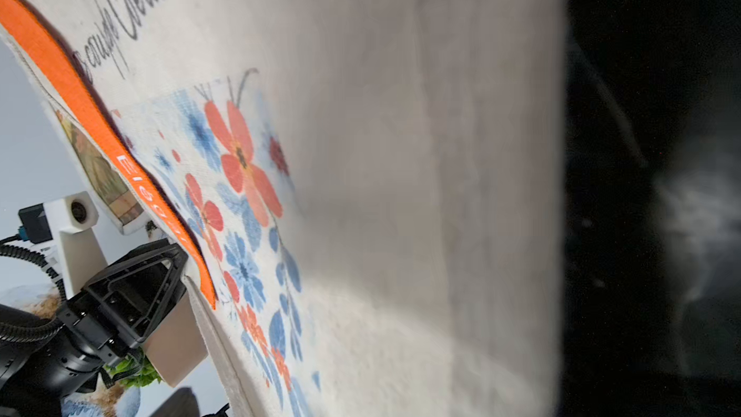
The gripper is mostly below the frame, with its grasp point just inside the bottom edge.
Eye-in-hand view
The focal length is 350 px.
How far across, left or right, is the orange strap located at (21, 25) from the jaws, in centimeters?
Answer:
Something like 17.9 centimeters to the left.
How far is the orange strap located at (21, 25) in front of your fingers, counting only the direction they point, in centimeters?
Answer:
It's 14.6 centimeters.
